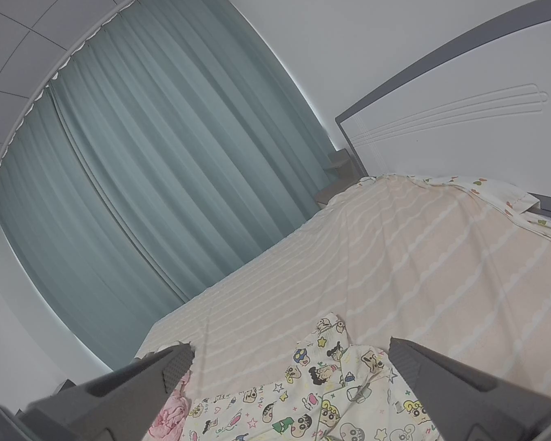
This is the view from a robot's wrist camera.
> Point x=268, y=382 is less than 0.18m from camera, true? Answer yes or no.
no
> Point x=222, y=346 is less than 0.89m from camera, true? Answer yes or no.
yes
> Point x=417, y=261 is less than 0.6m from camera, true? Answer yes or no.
yes
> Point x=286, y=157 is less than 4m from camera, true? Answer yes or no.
yes
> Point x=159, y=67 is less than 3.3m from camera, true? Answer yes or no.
yes
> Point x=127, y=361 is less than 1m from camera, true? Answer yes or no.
no
